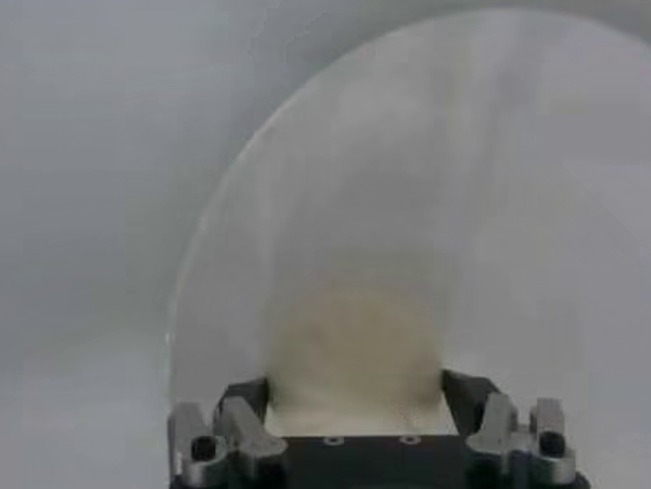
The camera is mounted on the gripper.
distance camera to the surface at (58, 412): 0.222 metres
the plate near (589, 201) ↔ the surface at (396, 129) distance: 0.105 metres
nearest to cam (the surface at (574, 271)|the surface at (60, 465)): the surface at (60, 465)
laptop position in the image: can't see any laptop
